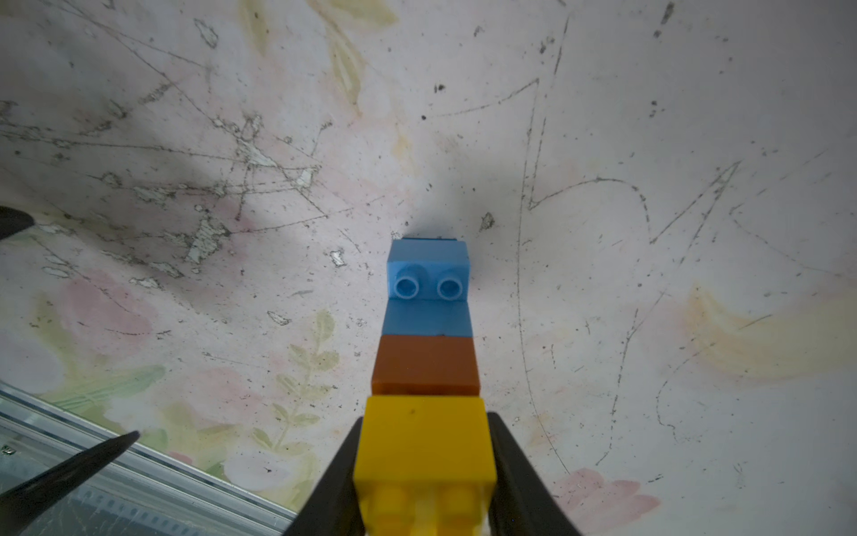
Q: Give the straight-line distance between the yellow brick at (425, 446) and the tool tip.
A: 0.9 inches
